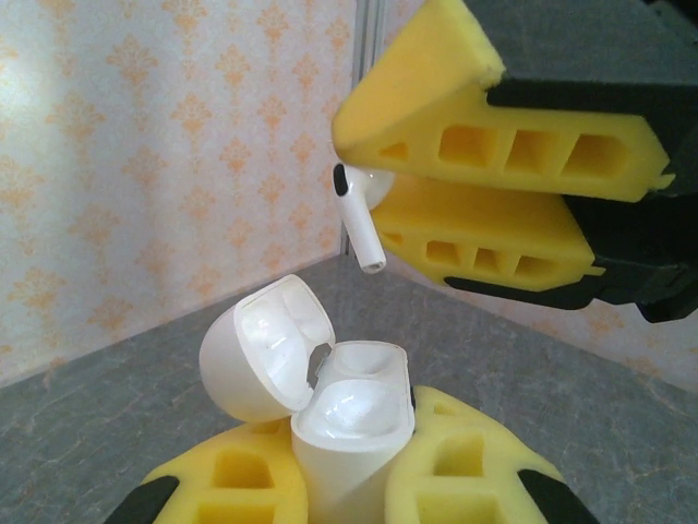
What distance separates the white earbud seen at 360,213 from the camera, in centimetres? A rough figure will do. About 9 centimetres
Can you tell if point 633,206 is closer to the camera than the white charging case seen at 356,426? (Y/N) N
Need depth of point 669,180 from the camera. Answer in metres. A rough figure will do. About 0.08 metres
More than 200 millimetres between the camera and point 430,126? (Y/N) N
